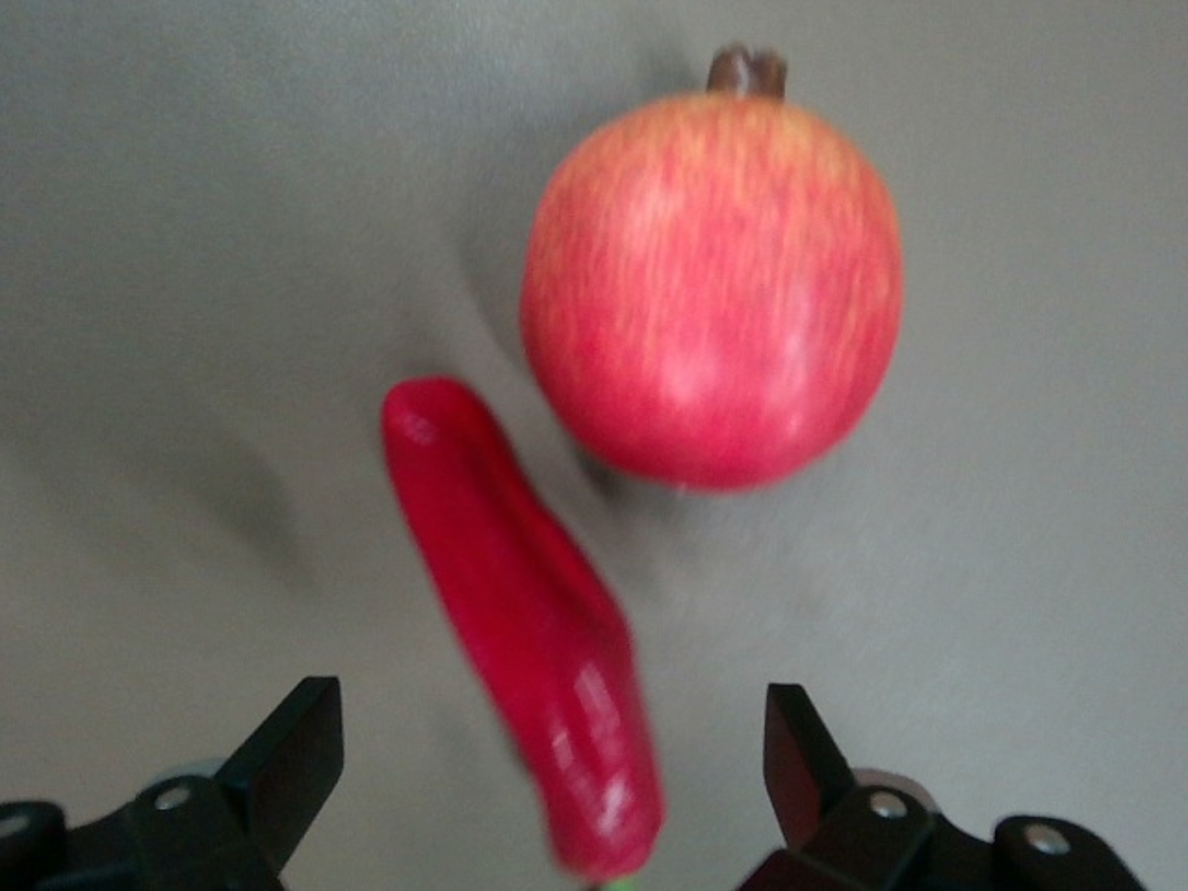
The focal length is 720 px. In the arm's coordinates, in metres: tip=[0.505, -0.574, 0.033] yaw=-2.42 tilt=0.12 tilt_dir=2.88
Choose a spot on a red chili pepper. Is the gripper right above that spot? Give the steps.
Red chili pepper: pixel (542, 630)
Spot straight below the gripper: (554, 722)
Gap right in the picture ~ -0.003 m
Gap up in the picture ~ 0.021 m
Picture right, in the arm's axes = (cos(yaw), sin(yaw)) = (cos(-2.42), sin(-2.42)) = (-0.751, -0.661)
Picture up, in the arm's axes = (-sin(yaw), cos(yaw)) = (0.661, -0.751)
Move = gap right * picture right + gap up * picture up = -0.003 * (-0.751, -0.661) + 0.021 * (0.661, -0.751) = (0.016, -0.014) m
Goal = tip + move = (0.505, -0.574) + (0.016, -0.014) = (0.521, -0.588) m
Distance to move = sqrt(0.016**2 + (-0.014)**2) = 0.021 m
Lined up (within 0.02 m)? 0.021 >= 0.02, so no
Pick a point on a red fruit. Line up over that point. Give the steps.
Red fruit: pixel (711, 301)
Spot straight below the gripper: (554, 722)
Gap right in the picture ~ 0.029 m
Gap up in the picture ~ 0.093 m
Picture right, in the arm's axes = (cos(yaw), sin(yaw)) = (cos(-2.42), sin(-2.42)) = (-0.751, -0.661)
Picture up, in the arm's axes = (-sin(yaw), cos(yaw)) = (0.661, -0.751)
Move = gap right * picture right + gap up * picture up = 0.029 * (-0.751, -0.661) + 0.093 * (0.661, -0.751) = (0.040, -0.089) m
Goal = tip + move = (0.505, -0.574) + (0.040, -0.089) = (0.545, -0.663) m
Distance to move = sqrt(0.040**2 + (-0.089)**2) = 0.098 m
Lined up to begin with (within 0.02 m)? 0.098 >= 0.02, so no
